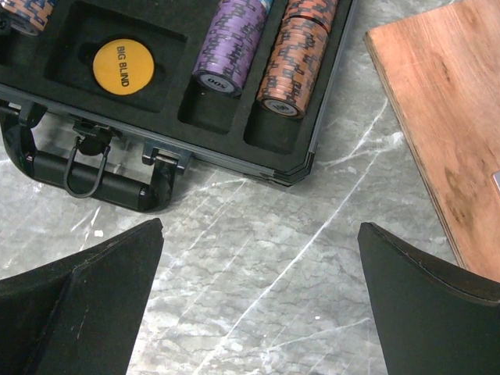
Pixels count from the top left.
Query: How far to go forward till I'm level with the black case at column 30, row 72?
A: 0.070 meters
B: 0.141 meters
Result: B: 0.141 meters
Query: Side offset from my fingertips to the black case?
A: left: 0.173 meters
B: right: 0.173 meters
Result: A: left: 0.173 meters
